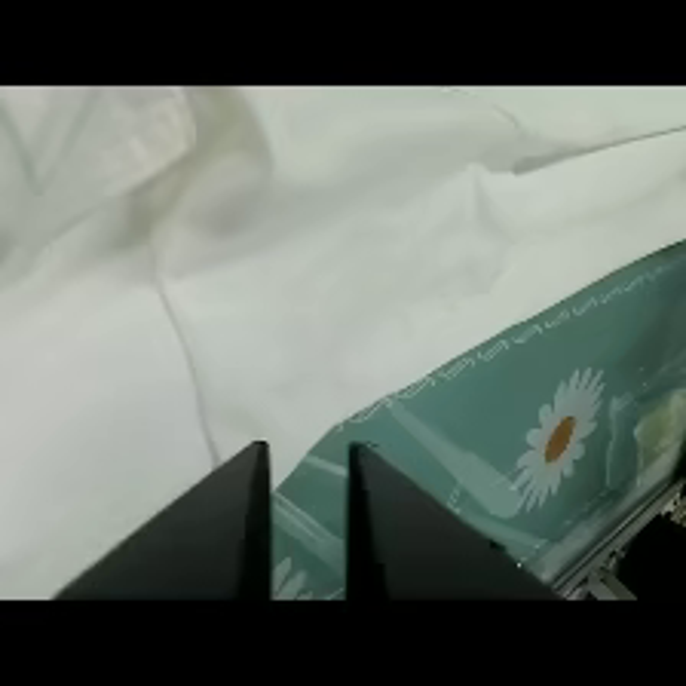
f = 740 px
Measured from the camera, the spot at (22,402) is 23.6 centimeters away.
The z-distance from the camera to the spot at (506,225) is 38.7 centimeters.
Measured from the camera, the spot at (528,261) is 42.2 centimeters away.
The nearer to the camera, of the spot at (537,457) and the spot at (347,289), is the spot at (347,289).
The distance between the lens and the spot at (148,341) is 26.1 centimeters.
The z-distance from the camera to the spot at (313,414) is 34.0 centimeters.
